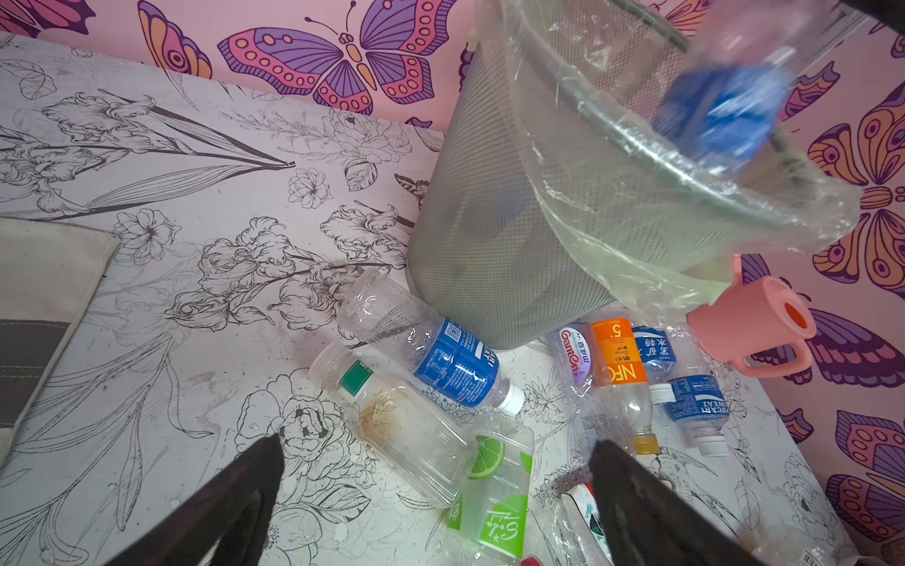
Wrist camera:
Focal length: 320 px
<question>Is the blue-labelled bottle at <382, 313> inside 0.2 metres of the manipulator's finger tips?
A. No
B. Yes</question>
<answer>A</answer>
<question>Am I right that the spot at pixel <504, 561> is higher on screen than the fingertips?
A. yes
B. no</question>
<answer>B</answer>
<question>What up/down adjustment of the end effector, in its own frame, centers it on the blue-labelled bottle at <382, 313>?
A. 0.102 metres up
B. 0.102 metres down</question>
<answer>B</answer>
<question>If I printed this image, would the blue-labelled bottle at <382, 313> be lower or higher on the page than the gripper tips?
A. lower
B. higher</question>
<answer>B</answer>
